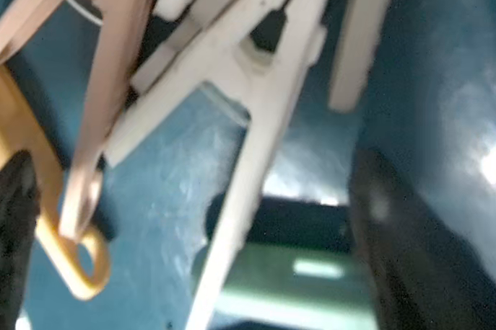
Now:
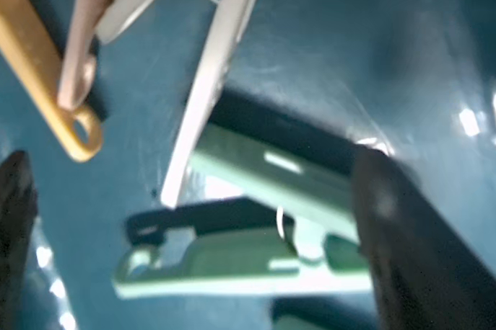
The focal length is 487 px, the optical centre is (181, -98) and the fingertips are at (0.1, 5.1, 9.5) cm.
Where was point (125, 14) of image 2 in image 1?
[137, 134]
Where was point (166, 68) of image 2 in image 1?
[184, 186]
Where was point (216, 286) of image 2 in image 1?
out of view
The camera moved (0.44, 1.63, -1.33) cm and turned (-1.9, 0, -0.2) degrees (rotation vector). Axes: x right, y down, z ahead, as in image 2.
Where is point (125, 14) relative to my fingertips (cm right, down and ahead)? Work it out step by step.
Match in image 1: (137, 134)
Lens distortion: small
Corrected for the turn = (137, 134) rotated by (1.9, 0, 0.2) degrees = (137, 114)
Disparity in y = 114 − 14 = 100 px
Pixels from centre = 114 − (-98) = 212 px
Depth = (focal length × move down − pixels from centre × move ahead) / disparity = (487 × 1.63 − 212 × (-1.33)) / 100 = (793.81 − (-281.96)) / 100 = 1075.77 / 100 = 10.8 cm
Right of the camera ≈ -1.3 cm
Down from the camera ≈ 2.3 cm
Offset = (right, down, depth) − fingertips = (-1.3, 2.3, 10.8) − (0.1, 5.1, 9.5) = (-1.4, -2.8, 1.3) cm
If I closed now, would that point be between the fingertips? no
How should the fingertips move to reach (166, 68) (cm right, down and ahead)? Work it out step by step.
Match in image 1: (184, 186)
Lens distortion: small
Corrected for the turn = (184, 186) rotated by (1.9, 0, 0.2) degrees = (183, 165)
Disparity in y = 165 − 68 = 97 px
Pixels from centre = 165 − (-98) = 263 px
Depth = (focal length × move down − pixels from centre × move ahead) / disparity = (487 × 1.63 − 263 × (-1.33)) / 97 = (793.81 − (-349.79)) / 97 = 1143.6 / 97 = 11.8 cm
Right of the camera ≈ -0.4 cm
Down from the camera ≈ 3.8 cm
Offset = (right, down, depth) − fingertips = (-0.4, 3.8, 11.8) − (0.1, 5.1, 9.5) = (-0.5, -1.3, 2.3) cm
If I closed now, would that point be between the fingertips? no
